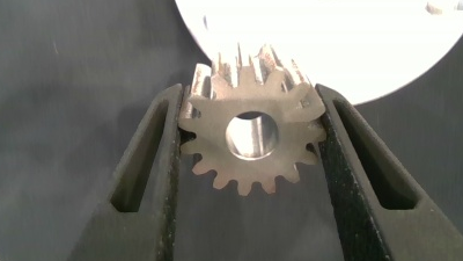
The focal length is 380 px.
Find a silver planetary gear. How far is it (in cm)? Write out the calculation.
Pixel: (251, 107)
Edge pixels: (247, 55), (257, 181)
Size in pixels = √((257 - 247)² + (181 - 55)²) = 126 px
Real size ≈ 3.7 cm
Depth = focal length · real size / size in pixels = 380 · 3.7 / 126 = 11.2 cm
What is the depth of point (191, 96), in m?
0.104
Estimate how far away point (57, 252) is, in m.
0.210
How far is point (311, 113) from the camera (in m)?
0.103
